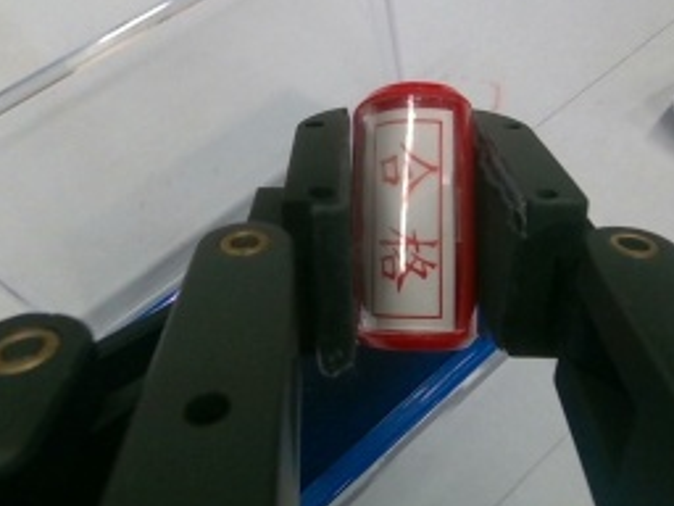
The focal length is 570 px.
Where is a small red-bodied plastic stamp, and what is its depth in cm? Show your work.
Pixel: (412, 119)
Endpoints: (414, 83), (414, 349)
Size in the image = 349 - 83 = 266 px
True size: about 4.7 cm
Depth = focal length * true size / size in the image = 570 * 4.7 / 266 = 10.1 cm
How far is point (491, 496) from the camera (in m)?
0.190
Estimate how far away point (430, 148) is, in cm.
10.1
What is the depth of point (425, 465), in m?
0.191
